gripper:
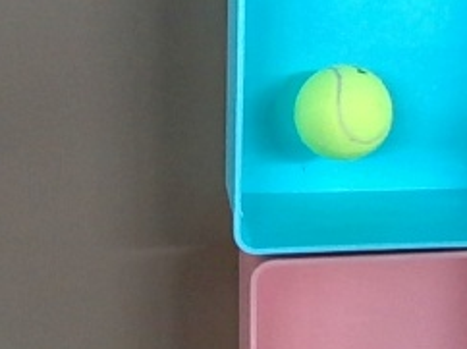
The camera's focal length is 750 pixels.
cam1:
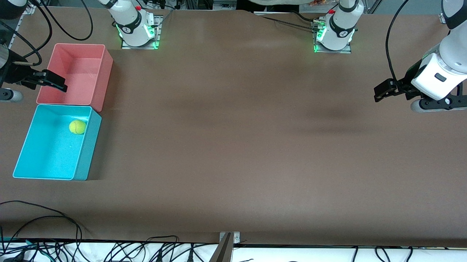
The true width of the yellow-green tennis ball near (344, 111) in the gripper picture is 0.064 meters.
